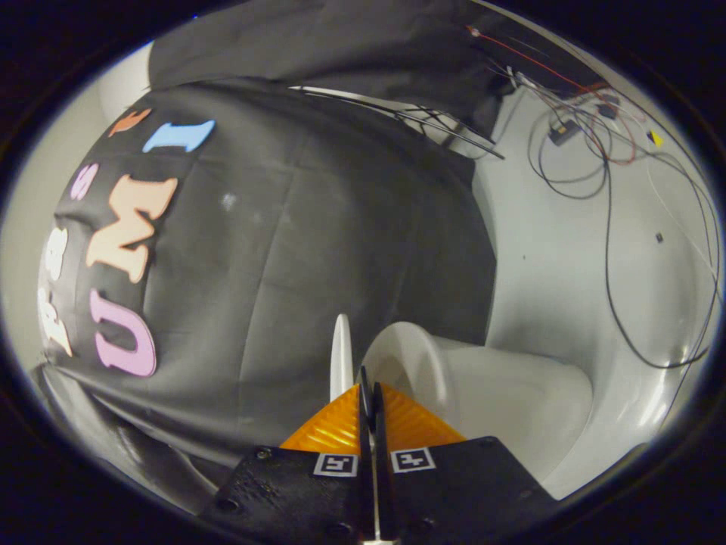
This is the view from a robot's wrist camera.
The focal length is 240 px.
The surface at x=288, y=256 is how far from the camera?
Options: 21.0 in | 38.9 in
21.0 in
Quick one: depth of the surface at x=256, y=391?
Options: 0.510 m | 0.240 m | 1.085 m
0.510 m
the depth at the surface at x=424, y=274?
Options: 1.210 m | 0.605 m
0.605 m
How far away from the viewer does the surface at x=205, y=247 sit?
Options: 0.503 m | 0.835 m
0.503 m
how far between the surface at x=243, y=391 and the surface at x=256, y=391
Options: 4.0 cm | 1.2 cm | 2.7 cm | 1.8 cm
4.0 cm
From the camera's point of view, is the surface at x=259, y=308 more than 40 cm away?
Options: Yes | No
Yes
